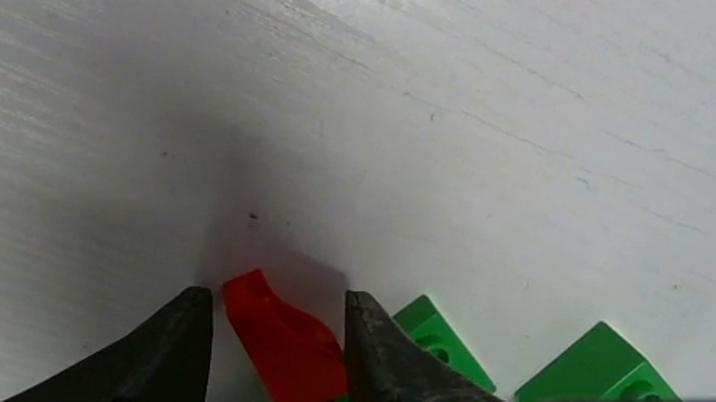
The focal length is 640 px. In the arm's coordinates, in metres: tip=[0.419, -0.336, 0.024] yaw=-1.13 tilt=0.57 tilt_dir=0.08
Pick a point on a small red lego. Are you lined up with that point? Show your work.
Small red lego: at (295, 352)
Where the gripper would land: (275, 304)
Gap right in the image ≈ 0.003 m
Gap up in the image ≈ -0.008 m
Image right, in the arm's axes = (cos(yaw), sin(yaw)) = (cos(-1.13), sin(-1.13)) = (0.427, -0.904)
Image up, in the arm's axes = (-sin(yaw), cos(yaw)) = (0.904, 0.427)
Move = gap right × image right + gap up × image up = 0.003 × (0.427, -0.904) + (-0.008) × (0.904, 0.427) = (-0.006, -0.006) m
Target = tip + move = (0.419, -0.336) + (-0.006, -0.006) = (0.413, -0.342) m
Distance to move = √((-0.006)² + (-0.006)²) = 0.008 m
Lined up (within 0.02 m)? 0.008 < 0.02, so yes
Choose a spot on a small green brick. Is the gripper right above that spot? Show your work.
Small green brick: at (601, 368)
Where the gripper would land: (275, 304)
Gap right in the image ≈ 0.083 m
Gap up in the image ≈ -0.023 m
Image right, in the arm's axes = (cos(yaw), sin(yaw)) = (cos(-1.13), sin(-1.13)) = (0.427, -0.904)
Image up, in the arm's axes = (-sin(yaw), cos(yaw)) = (0.904, 0.427)
Move = gap right × image right + gap up × image up = 0.083 × (0.427, -0.904) + (-0.023) × (0.904, 0.427) = (0.015, -0.085) m
Target = tip + move = (0.419, -0.336) + (0.015, -0.085) = (0.434, -0.421) m
Distance to move = √(0.015² + (-0.085)²) = 0.086 m
Lined up (within 0.02 m)? 0.086 ≥ 0.02, so no
